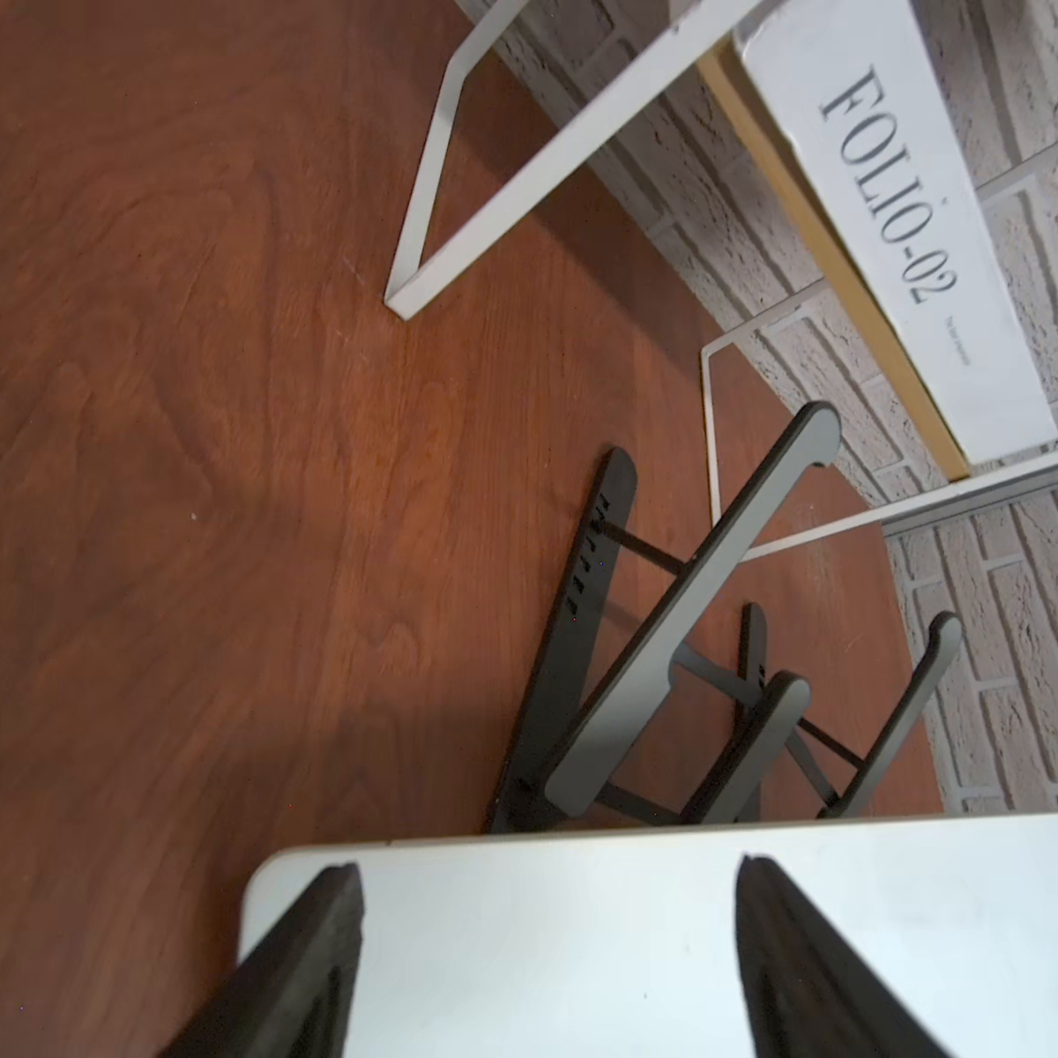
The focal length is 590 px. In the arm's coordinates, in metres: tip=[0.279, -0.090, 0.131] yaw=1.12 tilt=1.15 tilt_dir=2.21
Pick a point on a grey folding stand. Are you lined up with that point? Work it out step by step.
Grey folding stand: at (575, 736)
Where the gripper would land if lowered vertically: (255, 873)
Error right in the image ≈ 0.098 m
Error up in the image ≈ 0.043 m
Image right, in the arm's axes = (cos(yaw), sin(yaw)) = (cos(1.12), sin(1.12)) = (0.436, 0.900)
Image up, in the arm's axes = (-sin(yaw), cos(yaw)) = (-0.900, 0.436)
Move = error right × image right + error up × image up = 0.098 × (0.436, 0.900) + 0.043 × (-0.900, 0.436) = (0.004, 0.107) m
Goal = tip + move = (0.279, -0.090) + (0.004, 0.107) = (0.283, 0.017) m
Length of the move = √(0.004² + 0.107²) = 0.107 m
Lined up (within 0.02 m)? 0.107 ≥ 0.02, so no
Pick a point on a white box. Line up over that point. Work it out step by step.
White box: at (833, 56)
Where the gripper would land if lowered vertically: (255, 873)
Error right in the image ≈ 0.050 m
Error up in the image ≈ 0.201 m
Image right, in the arm's axes = (cos(yaw), sin(yaw)) = (cos(1.12), sin(1.12)) = (0.436, 0.900)
Image up, in the arm's axes = (-sin(yaw), cos(yaw)) = (-0.900, 0.436)
Move = error right × image right + error up × image up = 0.050 × (0.436, 0.900) + 0.201 × (-0.900, 0.436) = (-0.159, 0.133) m
Goal = tip + move = (0.279, -0.090) + (-0.159, 0.133) = (0.120, 0.043) m
Length of the move = √((-0.159)² + 0.133²) = 0.207 m
Lined up already (within 0.02 m)? 0.207 ≥ 0.02, so no
